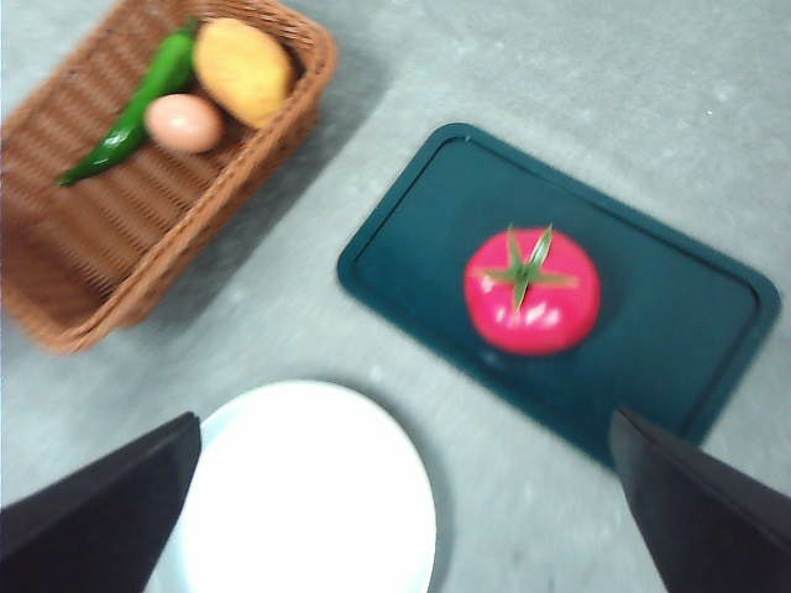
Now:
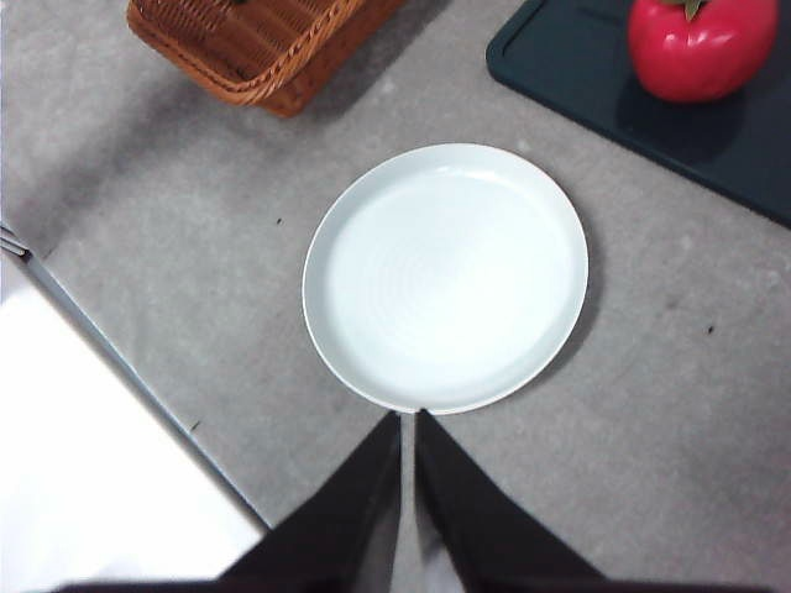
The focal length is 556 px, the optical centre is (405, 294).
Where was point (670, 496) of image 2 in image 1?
out of view
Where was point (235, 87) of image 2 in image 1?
[58, 336]
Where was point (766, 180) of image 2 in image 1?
[597, 426]
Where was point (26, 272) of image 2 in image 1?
out of view
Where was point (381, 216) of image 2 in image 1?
[234, 456]
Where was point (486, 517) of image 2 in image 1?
on the gripper
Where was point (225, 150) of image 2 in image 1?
[61, 363]
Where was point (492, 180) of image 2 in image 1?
[346, 417]
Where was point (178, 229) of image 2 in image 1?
[14, 462]
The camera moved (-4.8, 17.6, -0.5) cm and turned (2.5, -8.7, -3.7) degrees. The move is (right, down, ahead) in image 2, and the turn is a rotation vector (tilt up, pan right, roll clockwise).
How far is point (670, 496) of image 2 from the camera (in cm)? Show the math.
Same point in image 1: out of view, so can't triangulate
Depth by eye ≈ 29.4 cm
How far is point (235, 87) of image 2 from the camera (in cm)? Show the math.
Same point in image 1: (58, 336)
Lens distortion: small
With the camera's turn undone = (58, 336) rotated by (-2.5, 8.7, 3.7) degrees = (162, 338)
Shift in y = 338 − 87 = 251 px
Pixels from centre = 338 − 294 = 44 px
Depth = (focal length × move down − pixels from centre × move ahead) / shift = (556 × 17.6 − 44 × (-0.5)) / 251 = (9785.6 − (-22)) / 251 = 9807.6 / 251 = 39.1 cm
